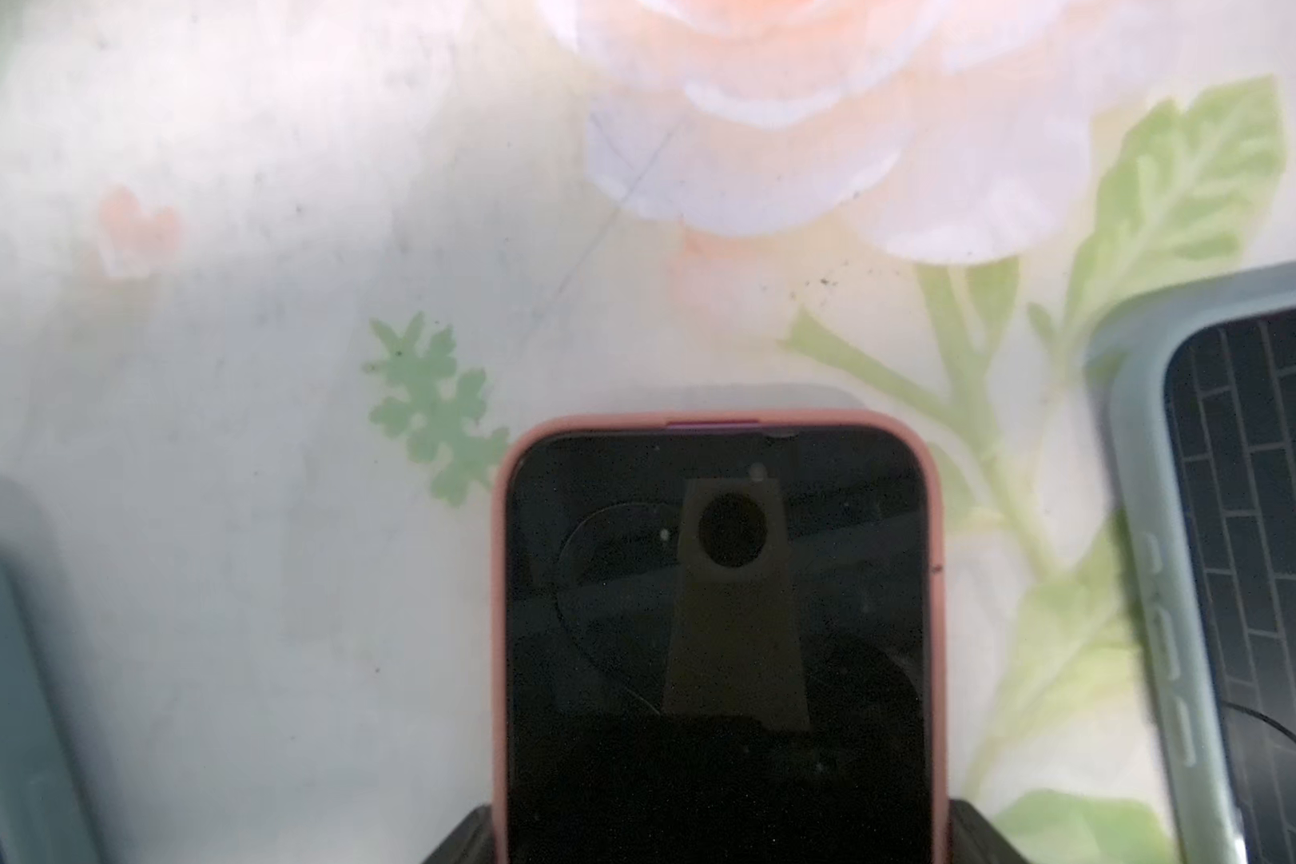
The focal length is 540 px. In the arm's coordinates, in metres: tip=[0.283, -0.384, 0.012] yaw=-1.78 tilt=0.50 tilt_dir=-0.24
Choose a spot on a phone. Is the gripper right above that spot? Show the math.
Phone: at (723, 805)
Where the gripper would land: (719, 812)
Error right in the picture ≈ 0.001 m
Error up in the picture ≈ 0.006 m
Picture right, in the arm's axes = (cos(yaw), sin(yaw)) = (cos(-1.78), sin(-1.78)) = (-0.208, -0.978)
Picture up, in the arm's axes = (-sin(yaw), cos(yaw)) = (0.978, -0.208)
Move = error right × picture right + error up × picture up = 0.001 × (-0.208, -0.978) + 0.006 × (0.978, -0.208) = (0.006, -0.002) m
Target = tip + move = (0.283, -0.384) + (0.006, -0.002) = (0.289, -0.386) m
Length of the move = √(0.006² + (-0.002)²) = 0.006 m
Lined up (within 0.02 m)? 0.006 < 0.02, so yes
